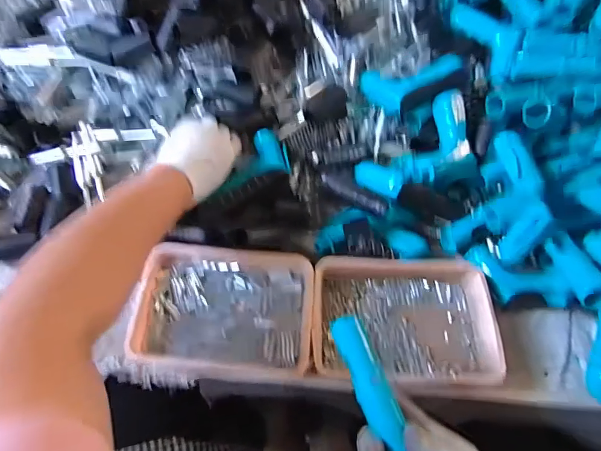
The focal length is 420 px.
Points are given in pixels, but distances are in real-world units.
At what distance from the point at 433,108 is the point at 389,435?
16.82 inches

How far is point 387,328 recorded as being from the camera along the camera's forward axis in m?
0.512

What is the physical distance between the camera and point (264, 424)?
0.833 metres

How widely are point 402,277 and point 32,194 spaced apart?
0.508 m

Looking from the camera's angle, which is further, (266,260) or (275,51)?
(275,51)

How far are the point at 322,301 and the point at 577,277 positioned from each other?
0.277m

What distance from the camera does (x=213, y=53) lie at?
0.580 meters

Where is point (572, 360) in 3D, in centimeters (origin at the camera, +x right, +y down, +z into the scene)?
(31.8, 15.9, 51.0)

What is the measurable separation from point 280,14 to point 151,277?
1.307ft

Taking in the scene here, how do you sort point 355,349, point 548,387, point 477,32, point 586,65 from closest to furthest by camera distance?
point 355,349
point 548,387
point 586,65
point 477,32

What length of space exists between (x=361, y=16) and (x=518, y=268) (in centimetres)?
40.9

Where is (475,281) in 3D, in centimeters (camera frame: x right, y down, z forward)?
(20.7, 6.7, 51.1)

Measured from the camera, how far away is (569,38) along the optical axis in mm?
569

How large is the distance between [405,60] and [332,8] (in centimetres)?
13.5

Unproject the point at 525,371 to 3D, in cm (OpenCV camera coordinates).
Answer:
(25.3, 16.4, 49.0)

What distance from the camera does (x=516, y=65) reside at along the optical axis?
0.592m

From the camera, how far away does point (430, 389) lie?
0.474 metres

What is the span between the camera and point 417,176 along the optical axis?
21.12 inches

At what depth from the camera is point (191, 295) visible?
20.20 inches

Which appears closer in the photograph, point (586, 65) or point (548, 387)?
point (548, 387)

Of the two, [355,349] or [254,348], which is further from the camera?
[254,348]

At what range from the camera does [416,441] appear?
0.335 m

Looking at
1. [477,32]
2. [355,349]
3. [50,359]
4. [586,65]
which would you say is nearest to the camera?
[50,359]
